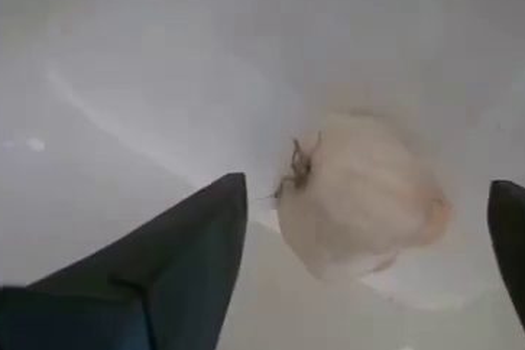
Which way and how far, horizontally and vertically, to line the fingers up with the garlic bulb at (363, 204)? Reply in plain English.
The offset is 0.000 m left and 0.017 m down.
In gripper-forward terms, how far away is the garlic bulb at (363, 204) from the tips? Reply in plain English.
Still 0.023 m.
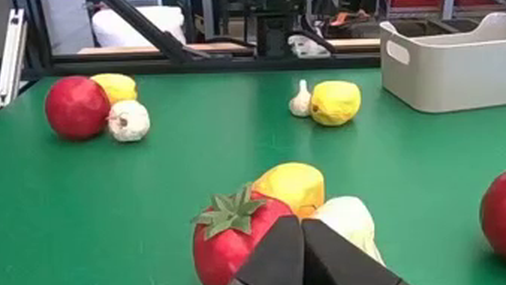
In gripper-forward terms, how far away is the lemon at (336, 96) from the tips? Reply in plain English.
Still 0.416 m.
